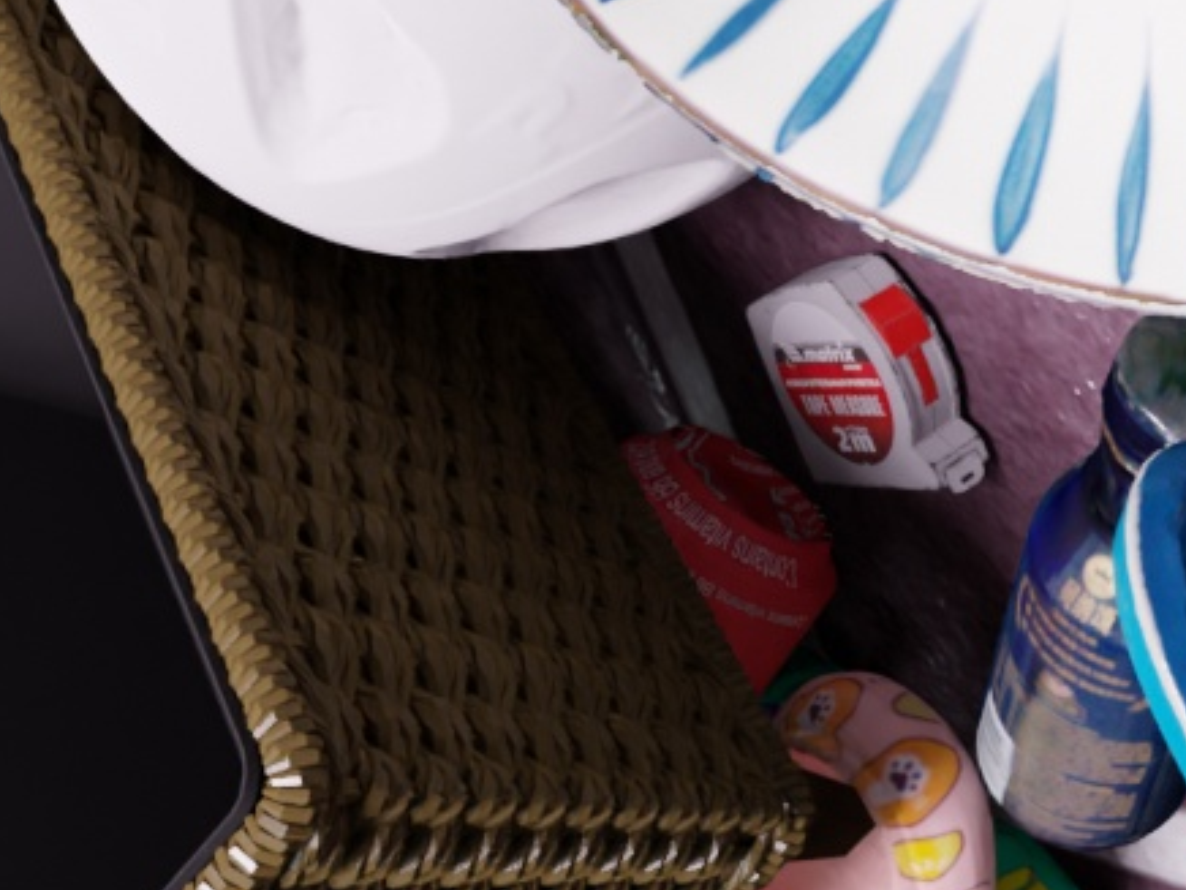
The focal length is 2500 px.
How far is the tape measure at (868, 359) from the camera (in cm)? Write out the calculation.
Endpoints: (845, 257), (933, 492)
Real size ≈ 6.5 cm
Apparent size = √((933 - 845)² + (492 - 257)²) = 251 px
Distance = focal length × real size / apparent size = 2500 × 6.5 / 251 = 64.7 cm
